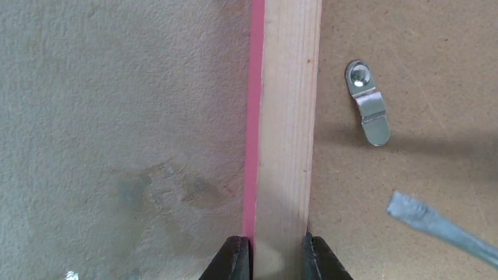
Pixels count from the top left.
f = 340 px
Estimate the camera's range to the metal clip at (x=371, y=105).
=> About 96 millimeters
